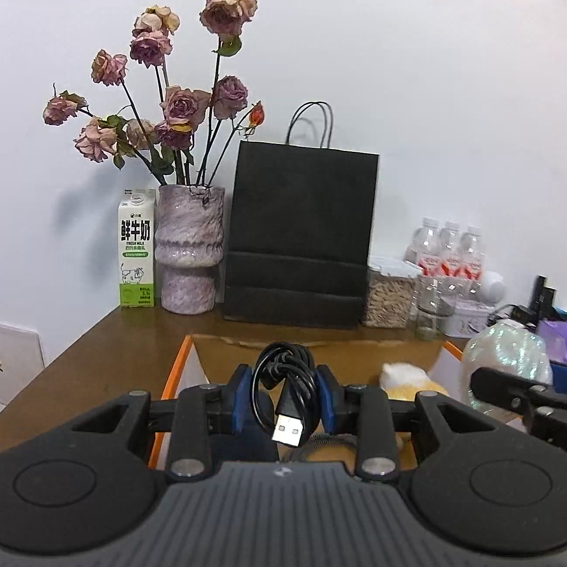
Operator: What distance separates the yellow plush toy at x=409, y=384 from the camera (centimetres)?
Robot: Somewhere near 32.2 cm.
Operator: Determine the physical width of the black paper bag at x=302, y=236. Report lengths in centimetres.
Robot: About 25.6 cm, judging by the image.
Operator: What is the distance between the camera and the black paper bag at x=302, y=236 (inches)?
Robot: That's 22.7 in.
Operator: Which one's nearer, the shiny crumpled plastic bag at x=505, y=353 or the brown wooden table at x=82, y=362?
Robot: I'd say the shiny crumpled plastic bag.
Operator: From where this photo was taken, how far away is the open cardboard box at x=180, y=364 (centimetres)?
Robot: It's roughly 29.1 cm from the lens.
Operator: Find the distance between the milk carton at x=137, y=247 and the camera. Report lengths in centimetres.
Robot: Approximately 58.7 cm.
